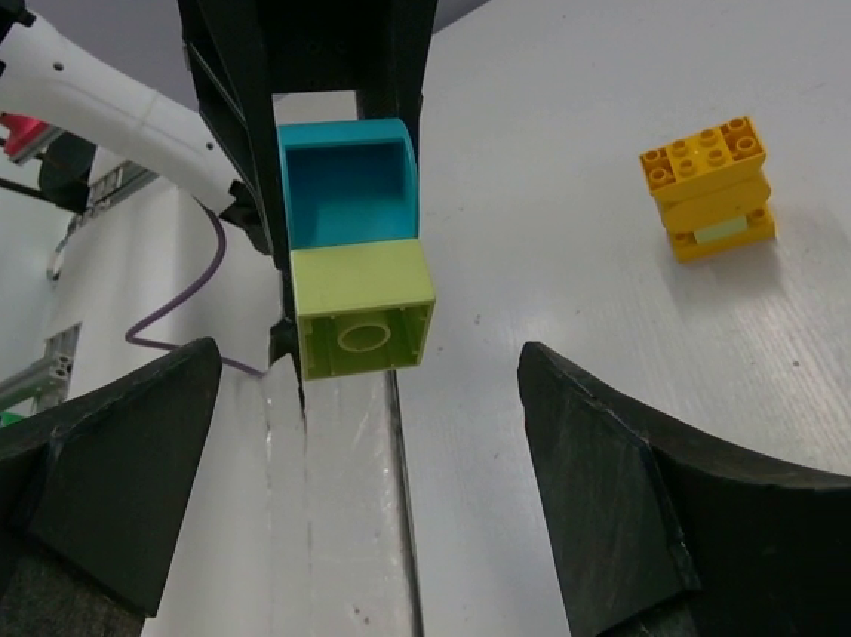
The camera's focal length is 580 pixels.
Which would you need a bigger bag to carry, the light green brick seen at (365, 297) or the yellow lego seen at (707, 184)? the yellow lego
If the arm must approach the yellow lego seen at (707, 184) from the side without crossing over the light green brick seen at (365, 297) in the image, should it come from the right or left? right
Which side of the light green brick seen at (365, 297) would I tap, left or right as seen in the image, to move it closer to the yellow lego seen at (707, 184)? left
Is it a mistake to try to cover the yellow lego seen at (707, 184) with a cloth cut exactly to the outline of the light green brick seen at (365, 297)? yes
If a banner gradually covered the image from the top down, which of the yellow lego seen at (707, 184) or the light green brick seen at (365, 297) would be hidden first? the yellow lego
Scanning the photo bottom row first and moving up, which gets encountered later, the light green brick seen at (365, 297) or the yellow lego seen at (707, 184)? the yellow lego
